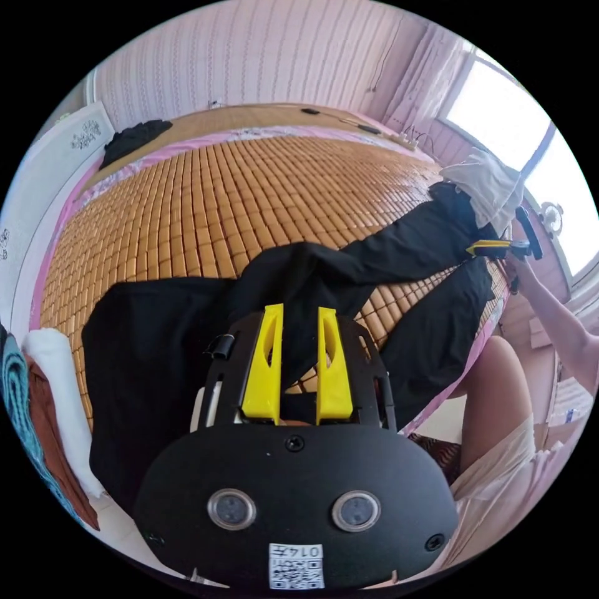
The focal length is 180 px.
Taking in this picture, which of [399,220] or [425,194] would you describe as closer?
[399,220]

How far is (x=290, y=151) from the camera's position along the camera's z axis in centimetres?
49.1

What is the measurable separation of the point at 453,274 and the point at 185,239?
0.667m

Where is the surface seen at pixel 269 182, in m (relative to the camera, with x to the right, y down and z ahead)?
(-0.086, -0.331, 0.399)

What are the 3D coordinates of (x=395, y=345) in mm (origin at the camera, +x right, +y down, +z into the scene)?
(168, 69, 282)

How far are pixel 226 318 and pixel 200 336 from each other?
0.045m

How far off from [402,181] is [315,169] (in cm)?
39.8

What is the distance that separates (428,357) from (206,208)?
562 millimetres

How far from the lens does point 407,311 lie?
1.050 feet

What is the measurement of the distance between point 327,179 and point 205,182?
0.351 metres

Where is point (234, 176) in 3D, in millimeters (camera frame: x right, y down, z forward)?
(-186, -361, 390)

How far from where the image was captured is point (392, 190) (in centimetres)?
49.7

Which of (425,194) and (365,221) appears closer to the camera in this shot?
(365,221)

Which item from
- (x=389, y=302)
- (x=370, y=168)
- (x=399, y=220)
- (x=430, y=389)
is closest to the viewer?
(x=430, y=389)

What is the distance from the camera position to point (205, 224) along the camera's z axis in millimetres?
315

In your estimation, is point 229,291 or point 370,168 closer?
point 229,291

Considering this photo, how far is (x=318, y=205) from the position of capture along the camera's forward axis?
388 mm

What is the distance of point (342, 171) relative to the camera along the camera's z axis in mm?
481

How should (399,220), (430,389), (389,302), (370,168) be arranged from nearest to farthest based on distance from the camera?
(430,389)
(389,302)
(399,220)
(370,168)

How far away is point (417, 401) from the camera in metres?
0.228

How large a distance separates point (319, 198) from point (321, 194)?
0.073 feet

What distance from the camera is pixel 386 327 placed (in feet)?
0.987

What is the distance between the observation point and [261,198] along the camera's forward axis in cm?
36.6
